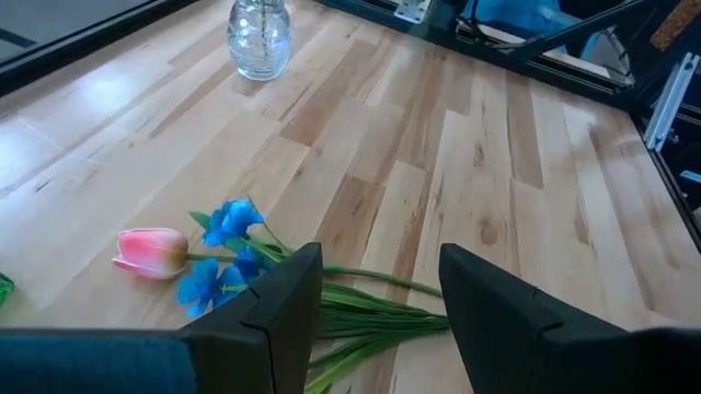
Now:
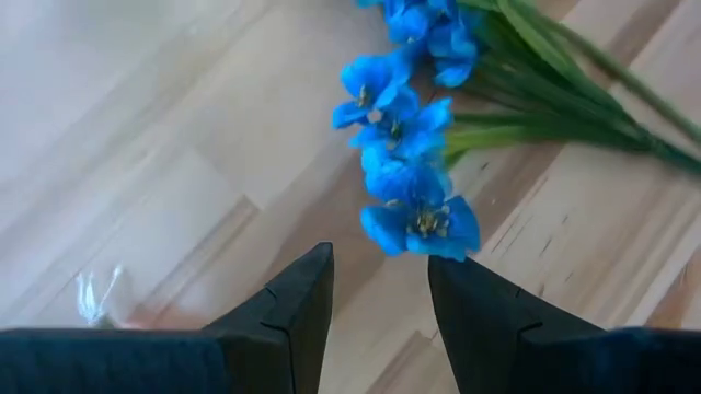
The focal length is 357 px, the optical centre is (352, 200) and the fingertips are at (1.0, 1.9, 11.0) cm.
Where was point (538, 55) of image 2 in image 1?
[350, 305]
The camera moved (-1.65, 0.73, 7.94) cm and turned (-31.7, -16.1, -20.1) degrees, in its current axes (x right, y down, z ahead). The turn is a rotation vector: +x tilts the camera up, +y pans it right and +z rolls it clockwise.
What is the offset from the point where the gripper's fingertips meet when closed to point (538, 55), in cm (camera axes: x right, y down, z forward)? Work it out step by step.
Match in image 1: (350, 305)
Lens distortion: small
Without the rotation = (350, 305) rotated by (31.7, 16.1, 20.1) degrees = (451, 117)
Disparity in x = 451 − 538 = -87 px
Pixels from centre = 451 − 352 = 99 px
Depth = (focal length × move right − pixels from centre × move ahead) ÷ disparity = (357 × (-1.65) − 99 × 7.94) ÷ (-87) = (-589.05 − 786.06) ÷ (-87) = -1375.11 ÷ (-87) = 15.8 cm
Right of the camera ≈ 8.3 cm
Down from the camera ≈ -6.6 cm
From the fingertips = (right, down, depth) − fingertips = (8.3, -6.6, 15.8) − (1.0, 1.9, 11.0) = (7.3, -8.5, 4.8) cm
If I closed now, would that point be between the fingertips? no
